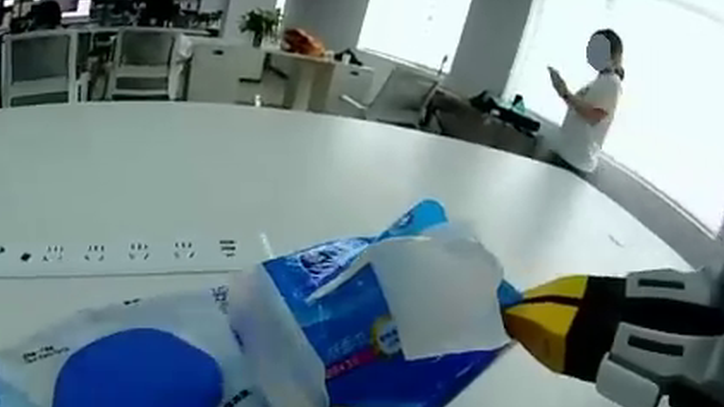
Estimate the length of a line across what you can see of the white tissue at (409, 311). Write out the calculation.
Real size ≈ 4.5 cm
Edges: (400, 238), (415, 359)
Size in the image = √((415 - 400)² + (359 - 238)²) = 122 px
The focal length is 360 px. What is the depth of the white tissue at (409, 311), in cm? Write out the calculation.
Distance = focal length × real size / size in the image = 360 × 4.5 / 122 = 13.3 cm
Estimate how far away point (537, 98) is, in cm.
206.1
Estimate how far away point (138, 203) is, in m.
0.358
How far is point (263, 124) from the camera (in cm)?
70.5
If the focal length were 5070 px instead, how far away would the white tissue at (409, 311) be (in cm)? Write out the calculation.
Distance = focal length × real size / size in the image = 5070 × 4.5 / 122 = 187.0 cm
